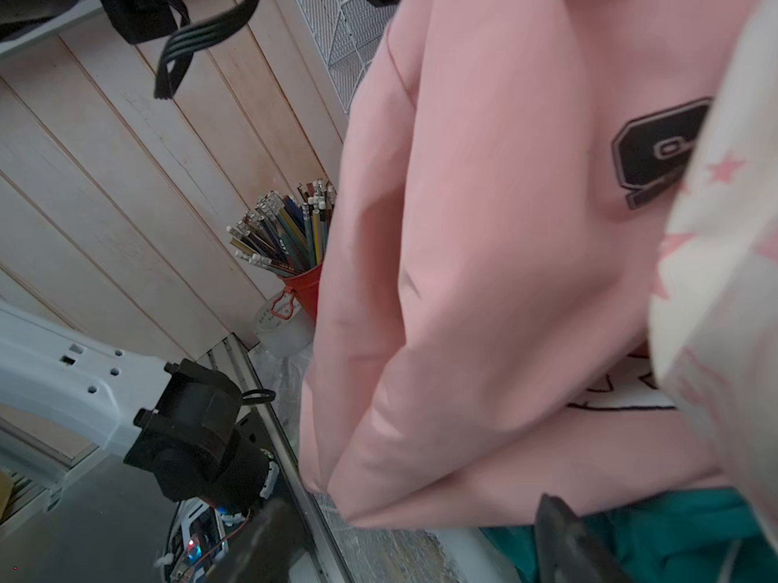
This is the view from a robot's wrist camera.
In the pointing direction, the distance still to close between the jaws and the pink fabric jacket located at (x=488, y=273) is 3.2 cm.
To line the gripper up with the pink fabric jacket located at (x=488, y=273) in its own frame, it must move 4.8 cm up.
The lateral correction needed for the pink fabric jacket located at (x=488, y=273) is to the right.
